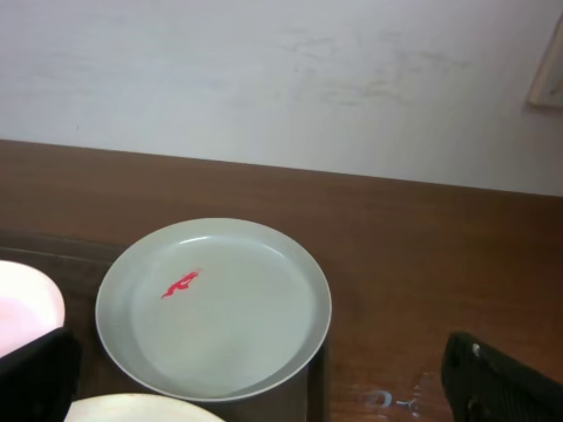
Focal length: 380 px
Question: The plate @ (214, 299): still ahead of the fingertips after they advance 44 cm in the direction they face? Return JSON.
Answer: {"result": false}

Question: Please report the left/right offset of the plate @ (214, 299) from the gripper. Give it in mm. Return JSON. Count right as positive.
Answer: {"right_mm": -41}

